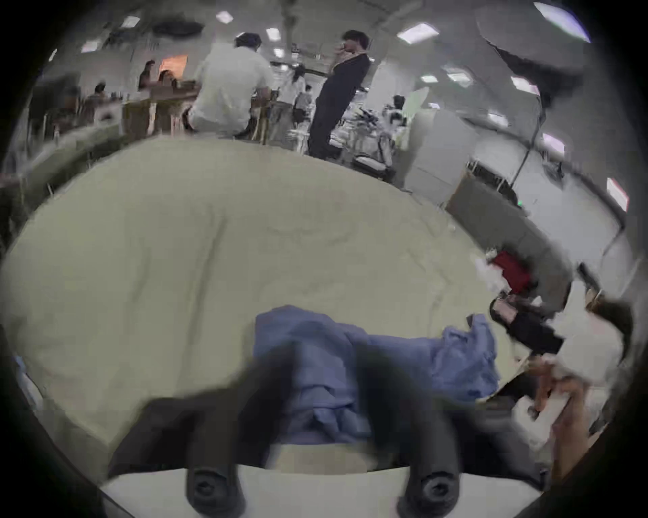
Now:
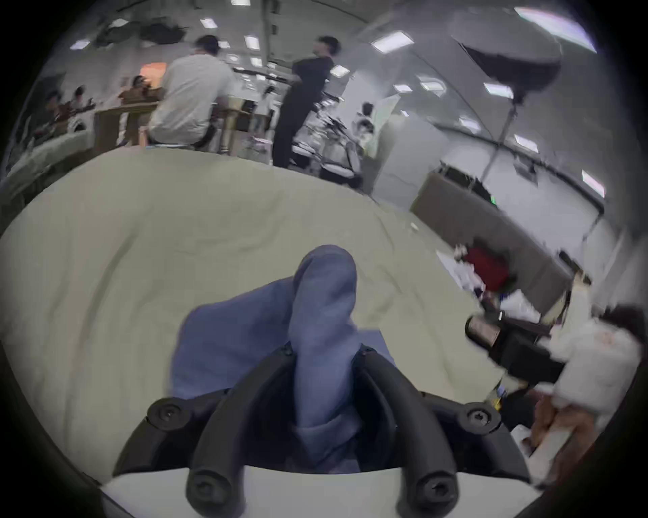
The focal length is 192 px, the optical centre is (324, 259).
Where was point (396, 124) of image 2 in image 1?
[426, 118]
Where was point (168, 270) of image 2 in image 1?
[277, 259]
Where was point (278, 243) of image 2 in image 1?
[358, 238]
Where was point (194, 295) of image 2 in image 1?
[309, 282]
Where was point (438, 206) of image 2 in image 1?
[472, 207]
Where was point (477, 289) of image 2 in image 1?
[503, 292]
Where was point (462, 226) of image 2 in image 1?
[493, 229]
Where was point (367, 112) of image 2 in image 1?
[398, 105]
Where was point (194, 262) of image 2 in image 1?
[298, 252]
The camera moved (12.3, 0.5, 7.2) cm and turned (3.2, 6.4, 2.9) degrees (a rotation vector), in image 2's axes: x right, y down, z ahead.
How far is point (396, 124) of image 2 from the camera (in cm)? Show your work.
Match in image 1: (426, 118)
Lens distortion: too large to triangulate
Depth: about 268.7 cm
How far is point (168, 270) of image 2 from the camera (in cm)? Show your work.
Match in image 1: (277, 259)
Lens distortion: too large to triangulate
Depth: about 22.7 cm
